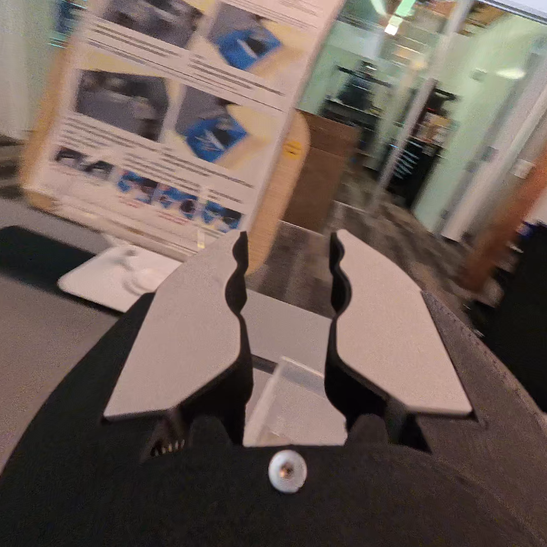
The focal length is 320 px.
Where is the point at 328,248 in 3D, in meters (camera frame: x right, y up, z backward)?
(0.490, 0.233, -2.741)

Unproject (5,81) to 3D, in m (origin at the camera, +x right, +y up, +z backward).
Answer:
(-2.176, 1.587, -2.623)

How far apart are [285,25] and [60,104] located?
30.6cm

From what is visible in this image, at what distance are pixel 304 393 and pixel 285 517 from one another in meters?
0.43

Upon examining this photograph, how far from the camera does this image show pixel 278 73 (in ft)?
1.23

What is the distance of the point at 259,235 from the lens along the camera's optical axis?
0.41 metres

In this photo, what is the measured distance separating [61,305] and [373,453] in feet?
1.71

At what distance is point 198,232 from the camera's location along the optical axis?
0.41m

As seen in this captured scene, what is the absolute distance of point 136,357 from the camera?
0.254ft

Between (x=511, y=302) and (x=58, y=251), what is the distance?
92.1 cm

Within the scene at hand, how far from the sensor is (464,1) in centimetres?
277.2

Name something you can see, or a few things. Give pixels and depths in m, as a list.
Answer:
- black mat (16,252): 0.533 m
- printed poster board (180,84): 0.387 m

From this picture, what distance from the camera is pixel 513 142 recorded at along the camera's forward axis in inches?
127.32

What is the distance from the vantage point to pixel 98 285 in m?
0.52

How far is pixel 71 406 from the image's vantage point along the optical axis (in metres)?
0.07
